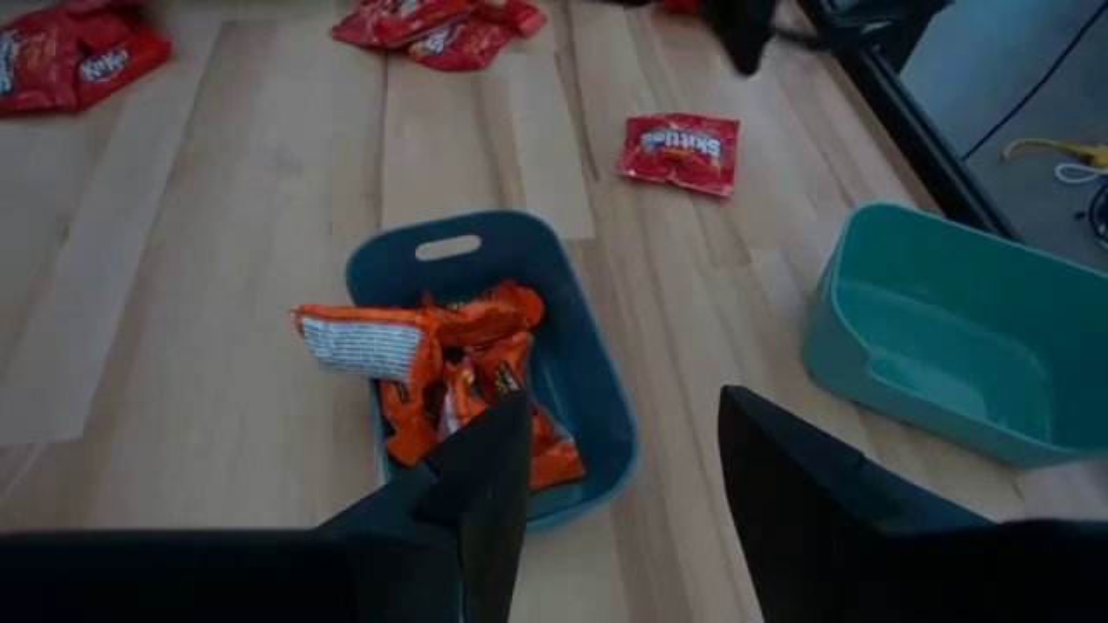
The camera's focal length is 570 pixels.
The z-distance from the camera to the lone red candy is 39.4 centimetres.
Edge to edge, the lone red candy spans 7.8 centimetres.
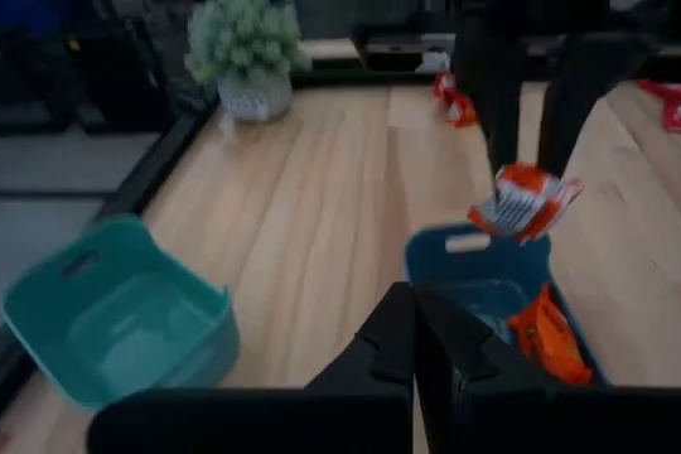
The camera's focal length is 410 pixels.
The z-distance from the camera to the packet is 17.5 centimetres.
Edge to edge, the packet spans 3.1 centimetres.
